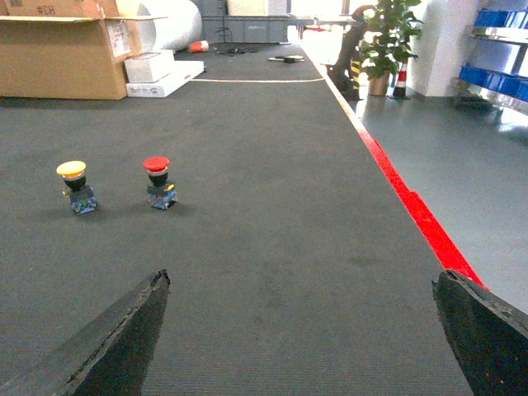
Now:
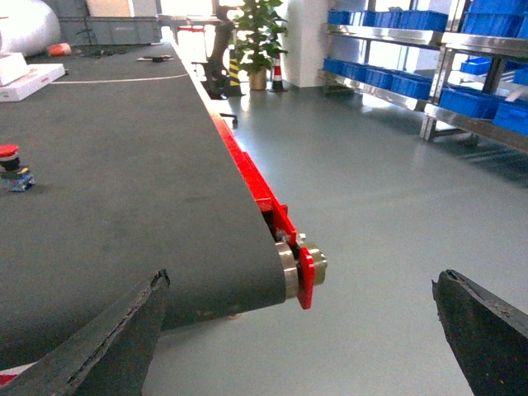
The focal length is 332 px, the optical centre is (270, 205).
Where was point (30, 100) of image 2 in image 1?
[173, 96]
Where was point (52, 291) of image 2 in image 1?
[196, 381]
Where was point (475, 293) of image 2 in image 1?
on the gripper
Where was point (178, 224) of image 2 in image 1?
[348, 300]
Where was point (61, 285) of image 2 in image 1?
[207, 374]
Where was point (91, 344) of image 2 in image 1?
on the gripper
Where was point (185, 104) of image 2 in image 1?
[326, 115]
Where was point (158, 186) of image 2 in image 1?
[312, 227]
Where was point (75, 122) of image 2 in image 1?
[214, 126]
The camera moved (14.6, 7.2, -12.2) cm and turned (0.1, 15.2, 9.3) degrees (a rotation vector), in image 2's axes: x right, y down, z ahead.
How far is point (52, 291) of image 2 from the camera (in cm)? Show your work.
Same point in image 1: (196, 381)
Lens distortion: small
With the camera's turn undone = (196, 381) rotated by (-0.1, -15.2, -9.3) degrees = (129, 416)
Disparity in y = 416 - 291 = 125 px
Pixels from centre = 416 - 205 = 211 px
Depth = (focal length * move down - pixels from centre * move ahead) / disparity = (332 * 7.2 - 211 * (-12.2)) / 125 = (2390.4 - (-2574.2)) / 125 = 4964.6 / 125 = 39.7 cm
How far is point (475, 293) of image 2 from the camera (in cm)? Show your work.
Same point in image 1: it moves with the camera, so can't triangulate
Depth: about 8.7 cm
